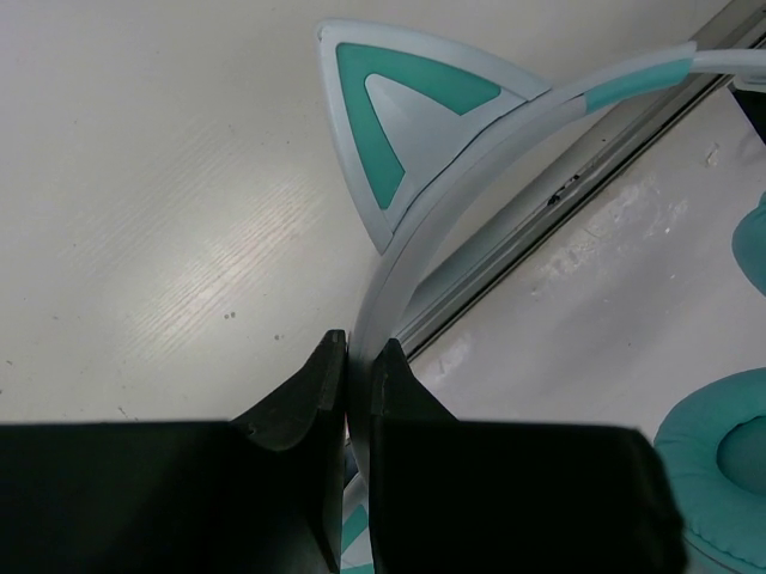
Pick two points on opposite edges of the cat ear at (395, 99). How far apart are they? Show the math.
Real size ≈ 4.1 cm
Opposite edges: (321, 24), (454, 158)
Size in pixels = √((454 - 321)² + (158 - 24)²) = 189 px
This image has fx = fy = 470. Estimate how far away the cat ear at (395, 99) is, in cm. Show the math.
Distance = focal length × real size / size in pixels = 470 × 4.1 / 189 = 10.2 cm
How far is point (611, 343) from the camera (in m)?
0.396
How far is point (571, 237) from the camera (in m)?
0.378
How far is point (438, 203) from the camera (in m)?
0.111
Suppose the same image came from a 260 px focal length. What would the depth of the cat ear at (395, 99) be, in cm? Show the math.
Distance = focal length × real size / size in pixels = 260 × 4.1 / 189 = 5.6 cm
